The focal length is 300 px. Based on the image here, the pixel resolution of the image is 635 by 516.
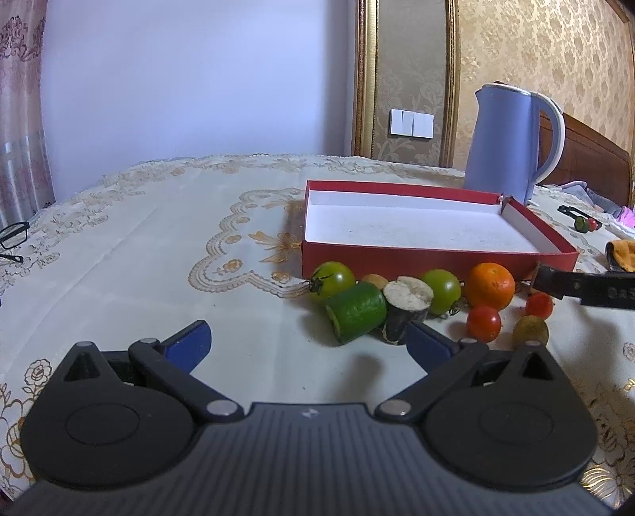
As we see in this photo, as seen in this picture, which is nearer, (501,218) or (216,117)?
(501,218)

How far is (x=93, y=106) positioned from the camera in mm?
774

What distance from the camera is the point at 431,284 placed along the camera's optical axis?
197 millimetres

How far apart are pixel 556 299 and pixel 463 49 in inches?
43.68

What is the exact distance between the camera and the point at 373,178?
54.4cm

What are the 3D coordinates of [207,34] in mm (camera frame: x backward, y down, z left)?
(-758, -730, 344)

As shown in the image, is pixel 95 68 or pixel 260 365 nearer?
pixel 260 365

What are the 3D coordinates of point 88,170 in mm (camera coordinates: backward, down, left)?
(-876, -309, 850)

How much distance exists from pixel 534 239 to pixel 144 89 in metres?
1.143

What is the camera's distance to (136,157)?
35.43 inches

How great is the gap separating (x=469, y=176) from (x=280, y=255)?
0.443 metres

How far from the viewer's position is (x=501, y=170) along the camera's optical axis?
442 mm

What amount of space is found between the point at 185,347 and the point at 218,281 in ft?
0.424

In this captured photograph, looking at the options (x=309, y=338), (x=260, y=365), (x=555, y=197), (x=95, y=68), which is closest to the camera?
(x=260, y=365)

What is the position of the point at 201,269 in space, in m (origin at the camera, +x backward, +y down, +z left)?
(-0.251, 0.016, 0.096)

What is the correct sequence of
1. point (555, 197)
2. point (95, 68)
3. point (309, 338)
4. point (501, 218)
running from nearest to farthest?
point (309, 338) → point (501, 218) → point (555, 197) → point (95, 68)

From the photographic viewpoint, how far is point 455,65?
0.823 metres

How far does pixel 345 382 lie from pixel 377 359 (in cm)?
2.7

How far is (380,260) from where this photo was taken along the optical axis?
23.1 cm

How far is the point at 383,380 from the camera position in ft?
0.500

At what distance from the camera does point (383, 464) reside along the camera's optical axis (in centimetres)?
4.3

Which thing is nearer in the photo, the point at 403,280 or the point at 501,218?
the point at 403,280

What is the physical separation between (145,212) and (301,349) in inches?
12.88
